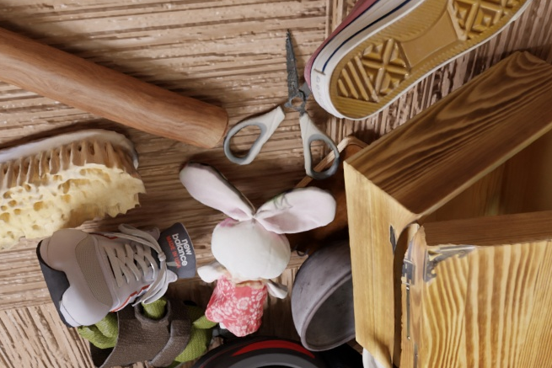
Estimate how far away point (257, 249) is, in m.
0.758
